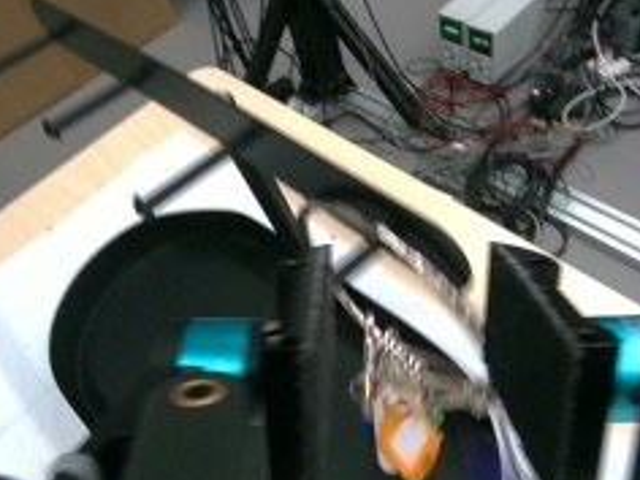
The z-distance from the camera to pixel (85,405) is 1 ft.
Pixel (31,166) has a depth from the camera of 5 ft.
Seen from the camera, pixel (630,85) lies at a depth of 4 ft.
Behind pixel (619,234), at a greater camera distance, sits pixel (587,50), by 1 ft.
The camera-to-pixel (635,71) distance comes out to 4 ft.
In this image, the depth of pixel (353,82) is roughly 5 ft.
